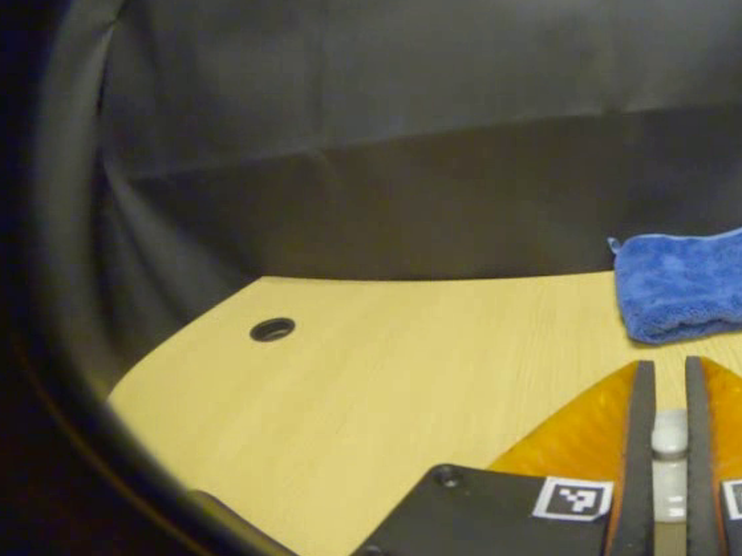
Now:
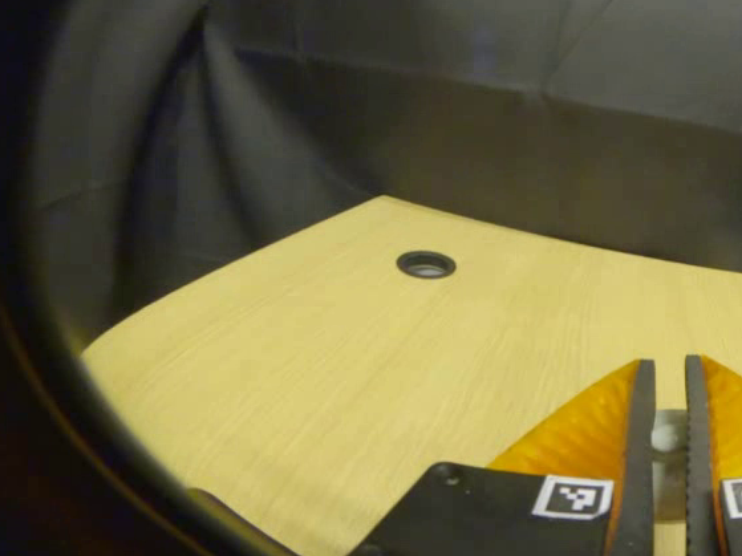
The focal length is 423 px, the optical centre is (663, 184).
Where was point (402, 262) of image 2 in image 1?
[256, 331]
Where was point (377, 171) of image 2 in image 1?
[251, 258]
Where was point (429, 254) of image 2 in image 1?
[278, 320]
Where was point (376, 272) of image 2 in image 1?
[237, 344]
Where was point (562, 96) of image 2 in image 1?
[343, 142]
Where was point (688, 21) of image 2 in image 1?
[430, 25]
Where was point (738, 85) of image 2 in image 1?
[501, 71]
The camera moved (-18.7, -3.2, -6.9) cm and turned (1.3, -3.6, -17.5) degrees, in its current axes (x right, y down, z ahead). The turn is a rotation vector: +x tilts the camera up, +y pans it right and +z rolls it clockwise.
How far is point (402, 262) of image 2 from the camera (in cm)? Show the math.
In image 1: (256, 331)
Lens distortion: too large to triangulate
Depth by eye ≈ 35.2 cm
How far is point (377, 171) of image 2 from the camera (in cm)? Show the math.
In image 1: (251, 258)
Lens distortion: too large to triangulate
Depth by eye ≈ 47.6 cm
